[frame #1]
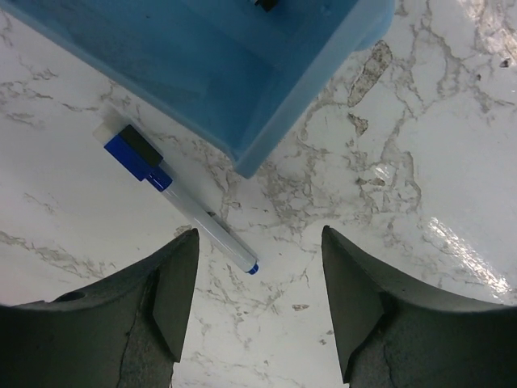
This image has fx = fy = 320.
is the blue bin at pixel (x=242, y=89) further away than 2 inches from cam Yes.
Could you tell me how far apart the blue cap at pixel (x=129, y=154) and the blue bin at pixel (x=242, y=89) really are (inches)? 3.0 inches.
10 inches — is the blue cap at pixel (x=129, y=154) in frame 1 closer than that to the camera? Yes.
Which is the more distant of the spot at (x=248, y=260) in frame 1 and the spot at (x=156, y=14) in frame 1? The spot at (x=248, y=260) in frame 1.
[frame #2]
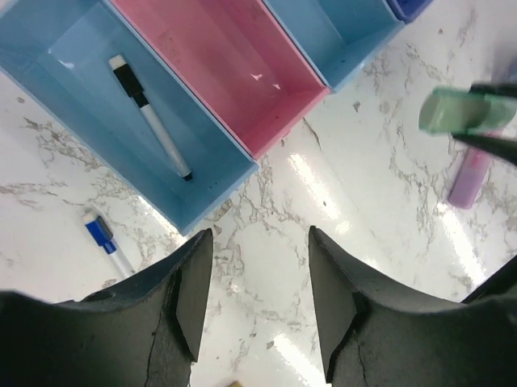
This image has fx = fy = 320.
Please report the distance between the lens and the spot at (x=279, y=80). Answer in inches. 11.2 inches.
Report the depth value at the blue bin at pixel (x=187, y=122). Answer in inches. 10.9 inches.
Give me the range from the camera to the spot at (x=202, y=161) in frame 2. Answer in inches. 11.3 inches.
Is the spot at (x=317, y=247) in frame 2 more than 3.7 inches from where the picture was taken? Yes.
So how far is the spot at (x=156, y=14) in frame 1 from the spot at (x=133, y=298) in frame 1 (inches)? 3.2 inches.
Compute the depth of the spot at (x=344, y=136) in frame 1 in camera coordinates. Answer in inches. 5.6 inches.
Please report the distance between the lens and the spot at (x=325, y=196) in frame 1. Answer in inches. 6.3 inches.
